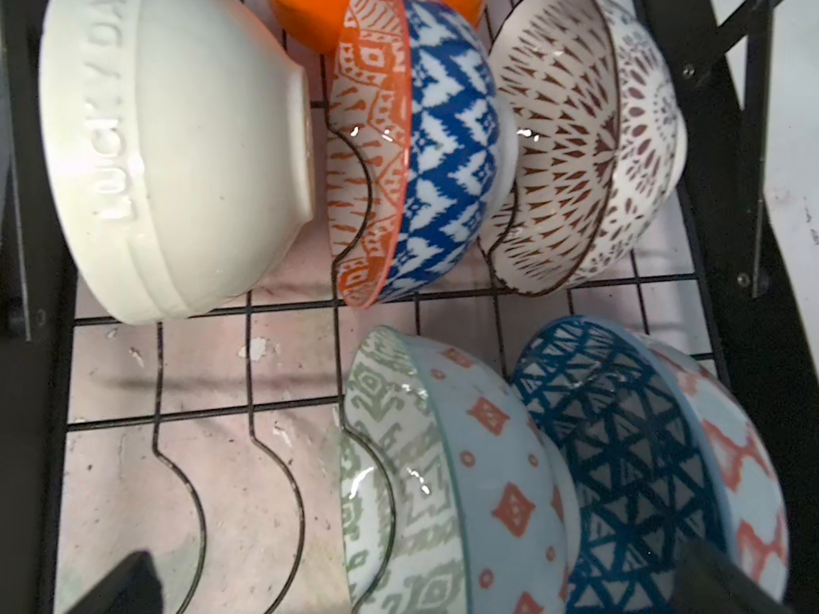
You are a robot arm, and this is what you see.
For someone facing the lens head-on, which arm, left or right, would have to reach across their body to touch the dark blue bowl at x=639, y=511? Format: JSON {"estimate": "right"}
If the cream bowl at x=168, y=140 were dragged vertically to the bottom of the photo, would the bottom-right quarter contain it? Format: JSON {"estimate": "no"}
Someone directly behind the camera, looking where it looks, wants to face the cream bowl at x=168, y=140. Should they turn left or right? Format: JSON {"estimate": "left"}
